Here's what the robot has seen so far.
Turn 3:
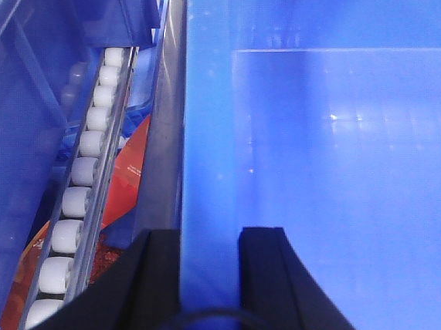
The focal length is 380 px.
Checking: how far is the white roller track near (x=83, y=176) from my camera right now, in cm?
about 40.2 cm
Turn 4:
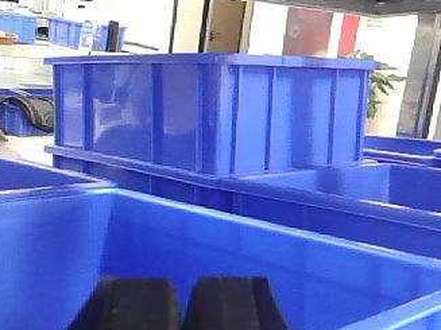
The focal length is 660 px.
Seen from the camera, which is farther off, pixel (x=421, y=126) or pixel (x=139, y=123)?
pixel (x=421, y=126)
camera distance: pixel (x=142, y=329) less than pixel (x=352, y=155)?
yes
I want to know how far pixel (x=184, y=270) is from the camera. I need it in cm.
about 60.1 cm
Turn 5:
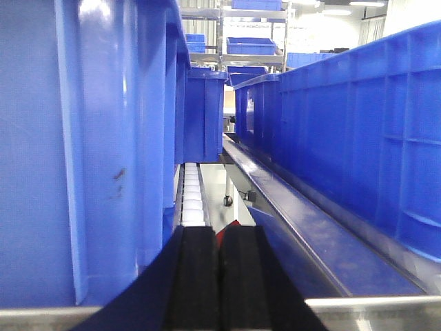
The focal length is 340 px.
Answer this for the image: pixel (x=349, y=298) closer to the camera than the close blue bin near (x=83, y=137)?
no
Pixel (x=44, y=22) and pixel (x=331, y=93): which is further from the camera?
pixel (x=331, y=93)
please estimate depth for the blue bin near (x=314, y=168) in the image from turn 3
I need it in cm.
about 28.7 cm
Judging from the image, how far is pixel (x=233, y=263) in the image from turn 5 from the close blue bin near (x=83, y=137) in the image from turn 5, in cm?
about 11.4 cm
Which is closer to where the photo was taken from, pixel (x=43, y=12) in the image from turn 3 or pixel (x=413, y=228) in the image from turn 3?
pixel (x=413, y=228) in the image from turn 3
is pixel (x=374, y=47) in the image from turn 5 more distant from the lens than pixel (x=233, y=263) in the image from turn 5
yes
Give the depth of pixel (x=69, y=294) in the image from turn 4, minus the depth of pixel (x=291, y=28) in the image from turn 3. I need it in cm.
35.1 cm
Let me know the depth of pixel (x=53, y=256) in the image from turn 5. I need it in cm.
about 17.8 cm
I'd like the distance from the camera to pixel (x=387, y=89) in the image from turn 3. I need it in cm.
about 31.8 cm
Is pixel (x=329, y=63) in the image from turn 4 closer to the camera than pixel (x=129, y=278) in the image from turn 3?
no
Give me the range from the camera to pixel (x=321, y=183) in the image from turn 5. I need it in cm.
about 42.0 cm
